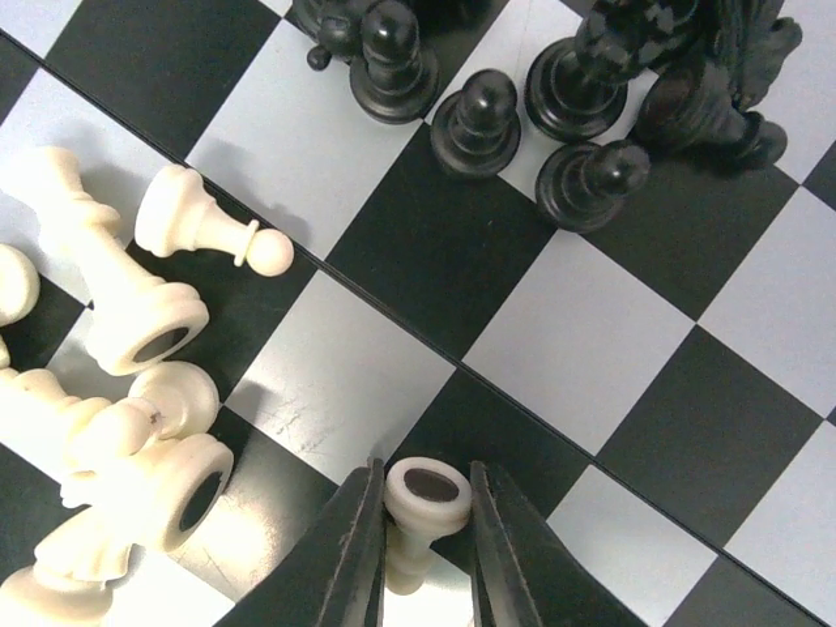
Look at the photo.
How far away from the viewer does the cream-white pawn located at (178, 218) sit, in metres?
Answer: 0.081 metres or so.
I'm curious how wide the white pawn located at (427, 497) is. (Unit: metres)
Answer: Best guess: 0.012 metres.
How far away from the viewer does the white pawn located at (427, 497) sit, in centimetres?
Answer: The white pawn located at (427, 497) sits about 8.4 centimetres away.
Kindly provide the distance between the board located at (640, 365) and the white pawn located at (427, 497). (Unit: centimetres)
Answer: Estimated: 4.6 centimetres.
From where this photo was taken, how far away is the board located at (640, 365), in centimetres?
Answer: The camera is 9.5 centimetres from the board located at (640, 365).
